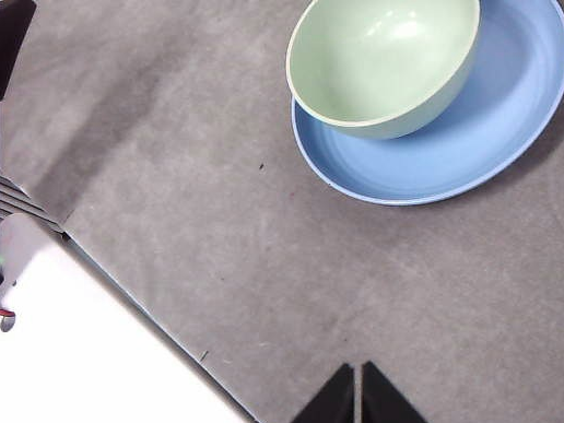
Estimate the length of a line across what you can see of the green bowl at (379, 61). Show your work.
True size: about 12.9 cm
Edges: (286, 69), (468, 69)
Size in pixels = 468 - 286 = 182 px
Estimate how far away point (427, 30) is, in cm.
37.8
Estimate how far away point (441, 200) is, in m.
0.343
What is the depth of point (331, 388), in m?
0.106
